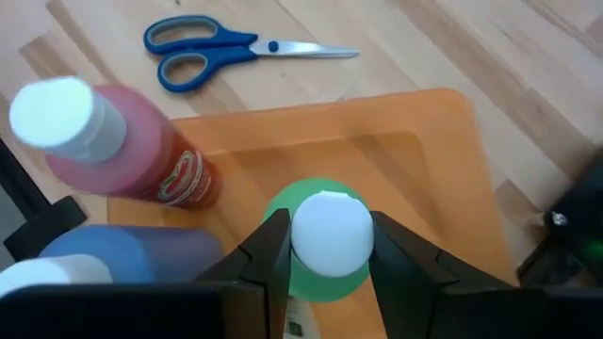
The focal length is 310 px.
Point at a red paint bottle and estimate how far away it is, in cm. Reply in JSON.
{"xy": [120, 154], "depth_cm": 12.5}
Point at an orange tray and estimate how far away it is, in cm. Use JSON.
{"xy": [392, 144], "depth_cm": 28.1}
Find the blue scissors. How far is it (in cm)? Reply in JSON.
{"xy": [231, 47], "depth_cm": 28.5}
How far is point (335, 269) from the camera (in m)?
0.089
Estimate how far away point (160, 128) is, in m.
0.137
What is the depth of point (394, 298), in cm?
7.8
